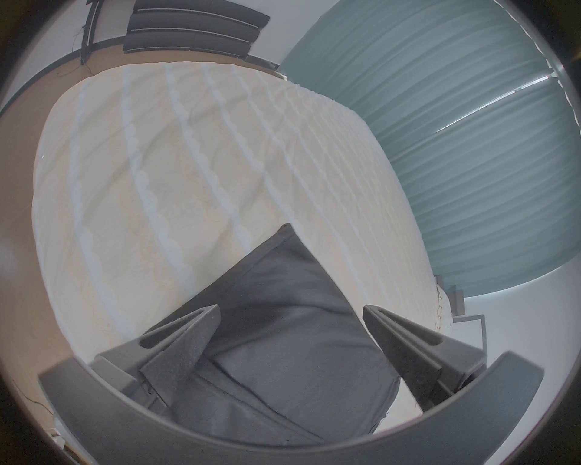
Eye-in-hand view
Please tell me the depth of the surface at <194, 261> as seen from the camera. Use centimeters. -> ~14.0 centimeters
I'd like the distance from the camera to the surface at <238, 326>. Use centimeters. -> ~14.4 centimeters
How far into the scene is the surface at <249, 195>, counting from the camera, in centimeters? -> ~20.2 centimeters
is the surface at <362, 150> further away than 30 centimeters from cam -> yes
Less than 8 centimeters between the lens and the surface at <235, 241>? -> no
